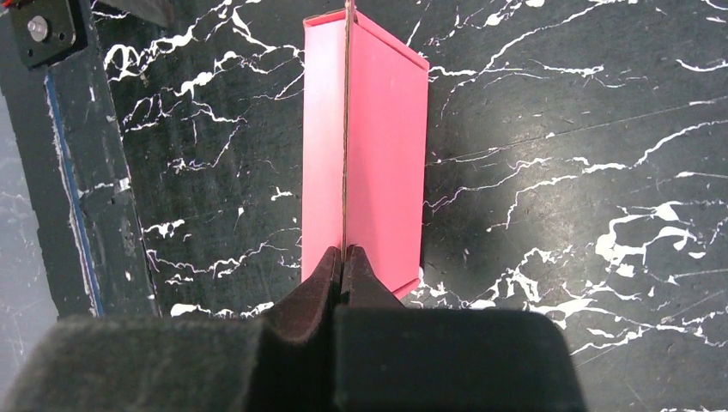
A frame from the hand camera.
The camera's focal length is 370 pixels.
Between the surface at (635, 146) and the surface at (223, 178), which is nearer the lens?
The surface at (635, 146).

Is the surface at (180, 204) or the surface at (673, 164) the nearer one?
The surface at (673, 164) is the nearer one.

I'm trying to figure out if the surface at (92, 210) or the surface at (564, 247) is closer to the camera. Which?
The surface at (564, 247), I think.

